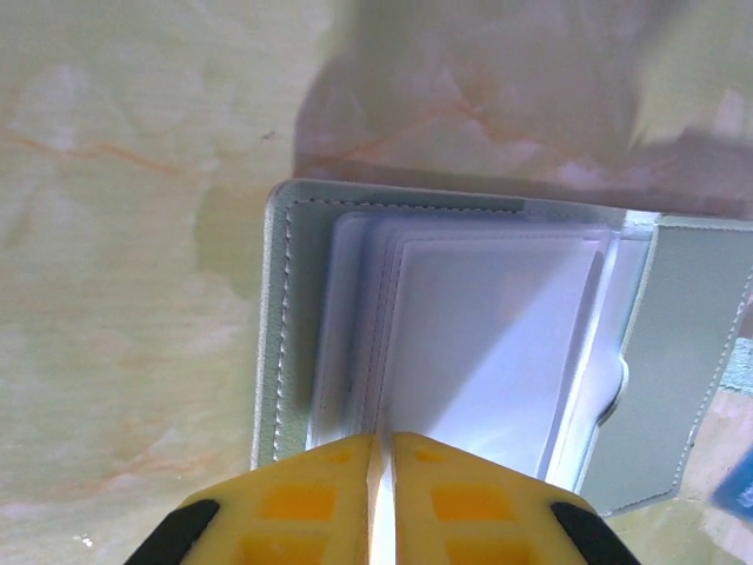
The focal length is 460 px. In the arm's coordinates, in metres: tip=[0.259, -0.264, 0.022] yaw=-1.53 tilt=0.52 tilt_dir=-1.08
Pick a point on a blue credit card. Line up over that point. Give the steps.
Blue credit card: pixel (733, 494)
Where the gripper would land: (381, 426)
Gap right in the picture ≈ 0.195 m
Gap up in the picture ≈ -0.102 m
Picture right, in the arm's axes = (cos(yaw), sin(yaw)) = (cos(-1.53), sin(-1.53)) = (0.041, -0.999)
Picture up, in the arm's axes = (-sin(yaw), cos(yaw)) = (0.999, 0.041)
Move = gap right × picture right + gap up × picture up = 0.195 × (0.041, -0.999) + (-0.102) × (0.999, 0.041) = (-0.094, -0.199) m
New position = tip + move = (0.259, -0.264) + (-0.094, -0.199) = (0.165, -0.463) m
Distance to move = √((-0.094)² + (-0.199)²) = 0.220 m
Lined up before moving (within 0.02 m)? 0.220 ≥ 0.02, so no
